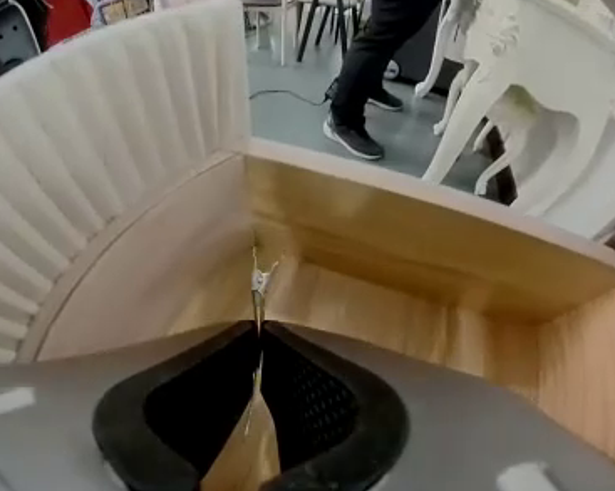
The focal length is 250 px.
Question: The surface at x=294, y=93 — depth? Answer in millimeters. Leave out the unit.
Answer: 1248

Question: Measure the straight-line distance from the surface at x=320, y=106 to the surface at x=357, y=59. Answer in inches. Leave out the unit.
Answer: 18.5

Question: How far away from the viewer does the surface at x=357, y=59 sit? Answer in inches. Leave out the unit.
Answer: 29.4

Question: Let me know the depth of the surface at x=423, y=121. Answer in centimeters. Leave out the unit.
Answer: 121.0

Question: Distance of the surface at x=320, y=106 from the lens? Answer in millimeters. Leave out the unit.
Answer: 1197

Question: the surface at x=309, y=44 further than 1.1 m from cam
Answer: Yes.

